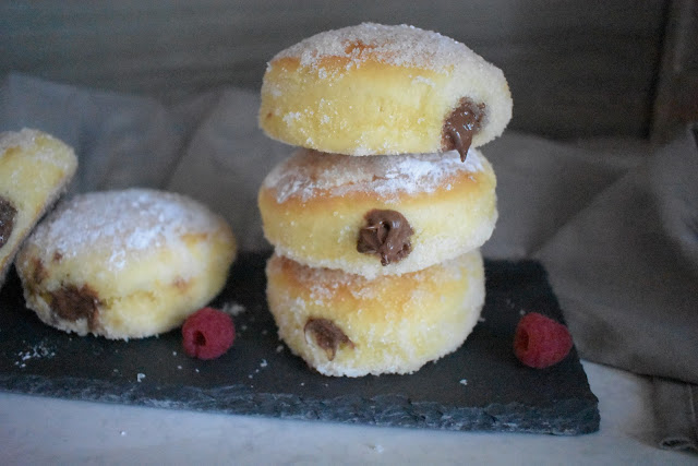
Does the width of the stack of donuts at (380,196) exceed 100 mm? No.
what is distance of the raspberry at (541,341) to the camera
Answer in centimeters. 35.2 cm.
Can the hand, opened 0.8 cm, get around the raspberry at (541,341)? No.
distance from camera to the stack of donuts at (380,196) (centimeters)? 33.3 cm.
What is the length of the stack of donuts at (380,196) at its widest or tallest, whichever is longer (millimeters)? 119 mm.
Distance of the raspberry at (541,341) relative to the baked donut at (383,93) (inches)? 4.2 in.
